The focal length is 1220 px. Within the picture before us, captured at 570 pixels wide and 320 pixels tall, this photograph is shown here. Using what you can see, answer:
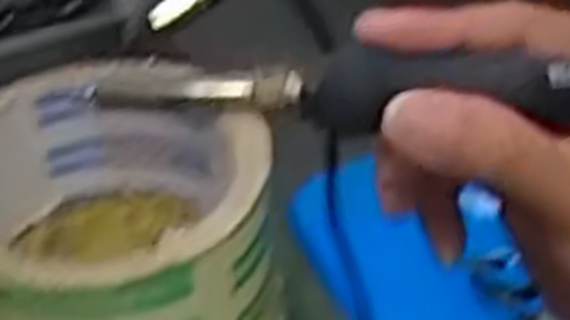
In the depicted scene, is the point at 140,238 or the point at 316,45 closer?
the point at 140,238

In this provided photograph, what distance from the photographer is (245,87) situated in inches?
12.51

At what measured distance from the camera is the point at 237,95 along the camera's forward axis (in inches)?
12.53

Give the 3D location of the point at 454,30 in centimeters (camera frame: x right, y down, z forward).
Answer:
(4.4, -3.4, 32.5)

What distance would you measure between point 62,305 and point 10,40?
89mm

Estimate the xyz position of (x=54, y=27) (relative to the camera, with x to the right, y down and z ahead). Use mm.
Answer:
(-63, -36, 334)

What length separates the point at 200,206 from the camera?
35.5 cm

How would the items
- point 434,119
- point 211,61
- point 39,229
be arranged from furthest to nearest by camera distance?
point 211,61 > point 39,229 > point 434,119

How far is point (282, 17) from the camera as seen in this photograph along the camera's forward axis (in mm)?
487

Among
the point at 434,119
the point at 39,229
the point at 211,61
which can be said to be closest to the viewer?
the point at 434,119

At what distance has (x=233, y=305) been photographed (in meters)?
0.303

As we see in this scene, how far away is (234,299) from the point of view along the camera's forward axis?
0.303 m

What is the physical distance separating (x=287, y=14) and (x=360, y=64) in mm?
176

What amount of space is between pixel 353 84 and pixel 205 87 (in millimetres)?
38

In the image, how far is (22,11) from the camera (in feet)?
1.086

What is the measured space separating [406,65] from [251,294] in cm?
7.1

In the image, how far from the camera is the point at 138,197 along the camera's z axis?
1.184 ft

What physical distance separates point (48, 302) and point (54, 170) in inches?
3.20

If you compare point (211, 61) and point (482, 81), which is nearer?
point (482, 81)

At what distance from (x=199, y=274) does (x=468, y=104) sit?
8.2 cm

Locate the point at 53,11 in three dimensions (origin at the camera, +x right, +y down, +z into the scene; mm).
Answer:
(-63, -41, 334)

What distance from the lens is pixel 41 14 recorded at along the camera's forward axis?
332 mm

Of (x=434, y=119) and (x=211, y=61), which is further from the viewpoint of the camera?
(x=211, y=61)
